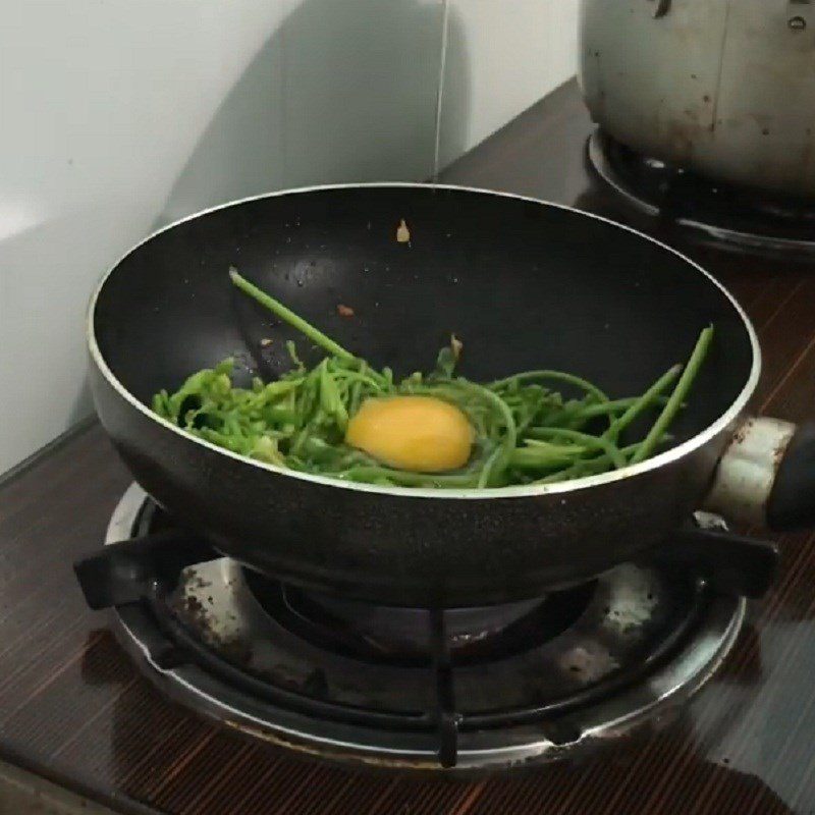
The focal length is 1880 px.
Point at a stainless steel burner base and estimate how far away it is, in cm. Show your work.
Position in the image: (406, 745)
Opposite edges: (121, 643), (671, 714)
Size in the image = sqrt((671 - 121)^2 + (714 - 643)^2) = 555 px
Real size: about 18.6 cm
Distance from the camera = focal length * real size / size in the image = 1880 * 18.6 / 555 = 63.0 cm
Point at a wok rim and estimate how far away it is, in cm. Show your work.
Position in the image: (447, 492)
Opposite edges: (86, 329), (748, 400)
Size in the image = sqrt((748 - 86)^2 + (400 - 329)^2) = 666 px
Real size: about 21.2 cm
Distance from the camera = focal length * real size / size in the image = 1880 * 21.2 / 666 = 59.8 cm
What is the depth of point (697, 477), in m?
0.615
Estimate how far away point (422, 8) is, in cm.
98.6
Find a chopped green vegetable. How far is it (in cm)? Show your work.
Position in the image: (495, 416)
Opposite edges: (153, 403), (666, 428)
Size in the image = sqrt((666 - 153)^2 + (428 - 403)^2) = 514 px
Real size: about 19.4 cm
Distance from the camera = focal length * real size / size in the image = 1880 * 19.4 / 514 = 71.0 cm
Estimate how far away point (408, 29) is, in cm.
97.7
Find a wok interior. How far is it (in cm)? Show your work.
Position in the image: (419, 293)
Opposite edges: (108, 278), (735, 309)
Size in the image = sqrt((735 - 108)^2 + (309 - 278)^2) = 628 px
Real size: about 25.8 cm
Distance from the camera = focal length * real size / size in the image = 1880 * 25.8 / 628 = 77.2 cm
